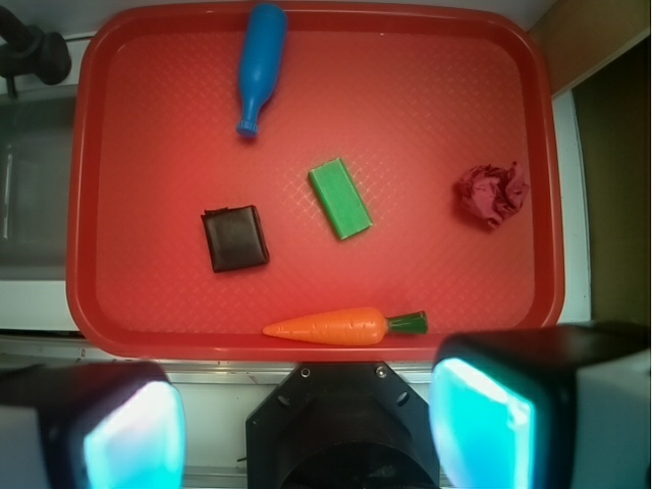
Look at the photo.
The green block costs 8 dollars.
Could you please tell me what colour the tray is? Red
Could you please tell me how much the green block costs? The green block costs 8 dollars.
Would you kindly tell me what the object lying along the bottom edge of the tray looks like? An orange carrot
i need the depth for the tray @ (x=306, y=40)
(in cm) 30
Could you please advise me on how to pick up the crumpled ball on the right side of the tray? Please grip it gently around its middle so that it isn't squashed further.
